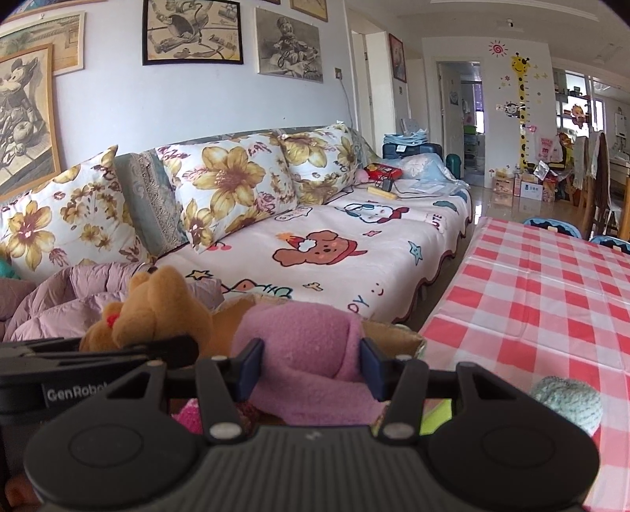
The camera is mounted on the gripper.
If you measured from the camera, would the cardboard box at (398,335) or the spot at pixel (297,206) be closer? cardboard box at (398,335)
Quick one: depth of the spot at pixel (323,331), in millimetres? 127
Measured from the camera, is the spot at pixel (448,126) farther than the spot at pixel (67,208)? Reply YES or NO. YES.
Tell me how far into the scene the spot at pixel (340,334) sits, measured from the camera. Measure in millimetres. 127
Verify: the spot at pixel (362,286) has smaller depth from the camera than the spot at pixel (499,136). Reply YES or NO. YES.
